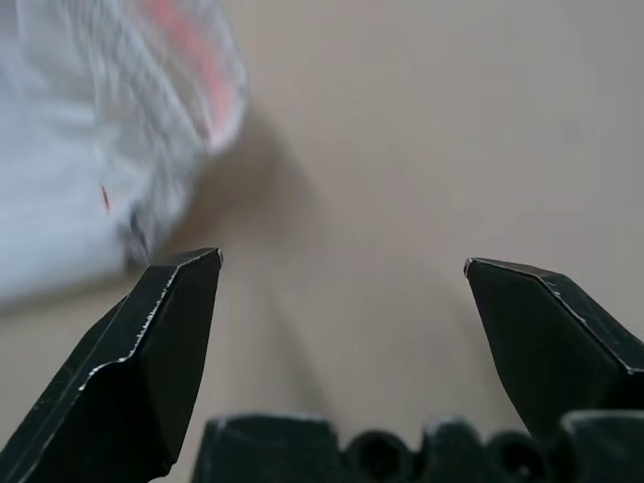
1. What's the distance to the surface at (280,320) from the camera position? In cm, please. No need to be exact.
15 cm
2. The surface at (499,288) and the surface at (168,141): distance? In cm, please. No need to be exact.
11 cm
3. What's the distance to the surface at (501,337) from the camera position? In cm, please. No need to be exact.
9 cm
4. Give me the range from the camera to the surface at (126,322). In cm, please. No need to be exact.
6 cm
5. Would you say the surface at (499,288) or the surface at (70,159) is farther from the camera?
the surface at (70,159)
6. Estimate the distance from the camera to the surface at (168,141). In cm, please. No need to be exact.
13 cm
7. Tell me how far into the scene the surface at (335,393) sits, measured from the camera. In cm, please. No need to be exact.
14 cm
